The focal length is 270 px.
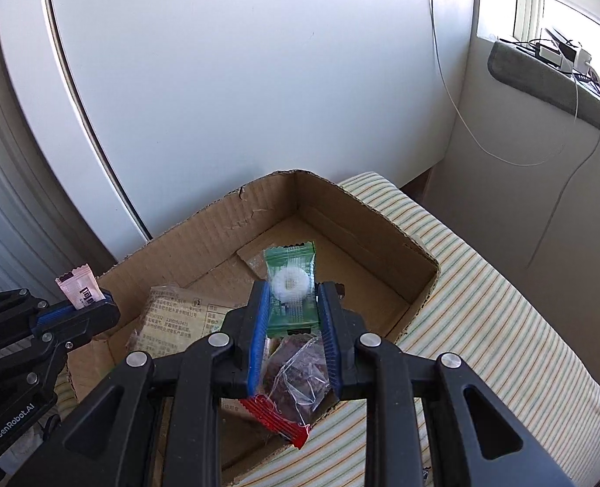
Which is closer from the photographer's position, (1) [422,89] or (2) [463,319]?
(2) [463,319]

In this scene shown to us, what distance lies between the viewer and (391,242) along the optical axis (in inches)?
7.98

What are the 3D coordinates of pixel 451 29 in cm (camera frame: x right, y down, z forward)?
(26.0, -34.6, 28.6)

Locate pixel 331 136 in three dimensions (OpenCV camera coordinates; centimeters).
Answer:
(3.9, -12.7, 30.2)

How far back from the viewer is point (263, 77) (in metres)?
0.20

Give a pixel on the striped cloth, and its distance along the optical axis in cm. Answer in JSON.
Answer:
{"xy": [485, 303], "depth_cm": 20.8}

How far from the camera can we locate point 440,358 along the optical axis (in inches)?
2.73

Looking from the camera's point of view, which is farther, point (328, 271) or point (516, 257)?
point (516, 257)

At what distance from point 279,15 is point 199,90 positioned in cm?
9.5

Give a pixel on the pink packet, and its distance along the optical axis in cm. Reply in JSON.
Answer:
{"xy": [79, 288], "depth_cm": 10.6}

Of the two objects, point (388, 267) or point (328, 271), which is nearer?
point (388, 267)

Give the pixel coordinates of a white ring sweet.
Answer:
(291, 295)

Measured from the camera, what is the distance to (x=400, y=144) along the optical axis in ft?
1.33

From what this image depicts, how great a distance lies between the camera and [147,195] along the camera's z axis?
0.672 feet

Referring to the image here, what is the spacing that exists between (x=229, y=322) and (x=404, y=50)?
1.224 feet

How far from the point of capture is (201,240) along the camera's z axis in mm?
222

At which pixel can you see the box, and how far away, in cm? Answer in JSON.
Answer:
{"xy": [219, 229], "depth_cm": 23.0}

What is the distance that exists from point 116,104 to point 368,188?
0.28 metres

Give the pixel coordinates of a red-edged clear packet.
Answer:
[289, 386]

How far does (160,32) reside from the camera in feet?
0.41

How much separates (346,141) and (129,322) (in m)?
0.32

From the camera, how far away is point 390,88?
11.95 inches

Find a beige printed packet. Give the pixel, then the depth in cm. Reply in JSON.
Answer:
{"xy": [171, 316], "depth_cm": 17.0}
